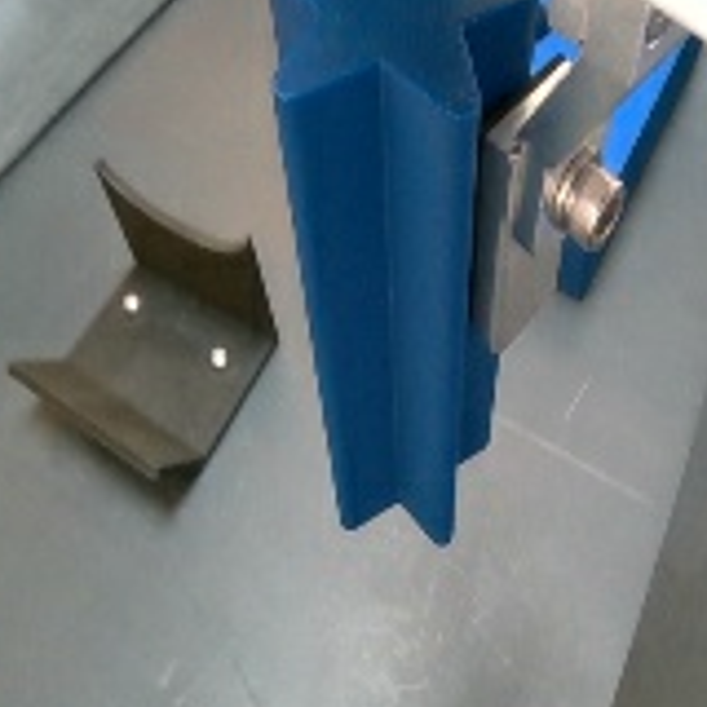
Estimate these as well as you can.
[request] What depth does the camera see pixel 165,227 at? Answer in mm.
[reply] roughly 437 mm
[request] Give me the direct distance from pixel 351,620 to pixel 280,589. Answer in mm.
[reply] roughly 42 mm
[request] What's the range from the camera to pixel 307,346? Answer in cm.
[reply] roughly 45.0 cm
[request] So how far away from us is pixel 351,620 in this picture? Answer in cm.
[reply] roughly 36.4 cm
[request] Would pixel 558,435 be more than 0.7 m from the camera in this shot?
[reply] no
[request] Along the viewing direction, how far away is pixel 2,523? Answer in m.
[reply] roughly 0.422 m
